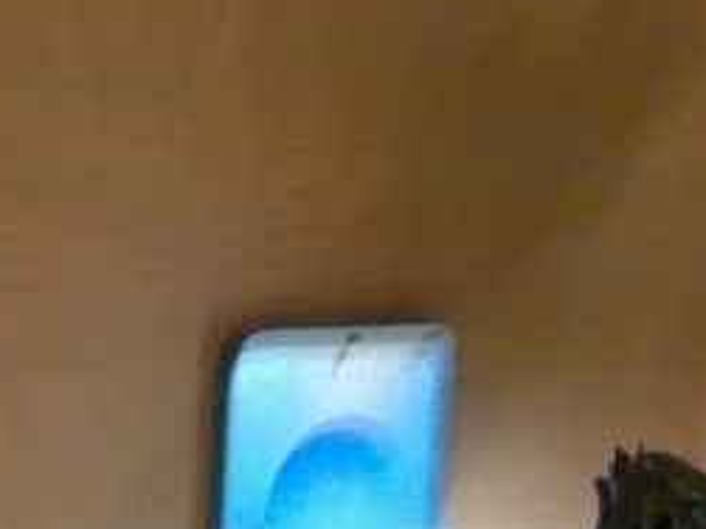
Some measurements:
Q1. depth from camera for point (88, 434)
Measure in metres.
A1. About 0.237 metres

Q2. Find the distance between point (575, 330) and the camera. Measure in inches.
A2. About 12.7 inches

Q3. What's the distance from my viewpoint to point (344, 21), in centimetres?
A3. About 25.7 centimetres

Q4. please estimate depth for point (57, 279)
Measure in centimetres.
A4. About 22.5 centimetres

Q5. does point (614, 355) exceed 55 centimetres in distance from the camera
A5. No

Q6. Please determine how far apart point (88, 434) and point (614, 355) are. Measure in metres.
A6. About 0.185 metres

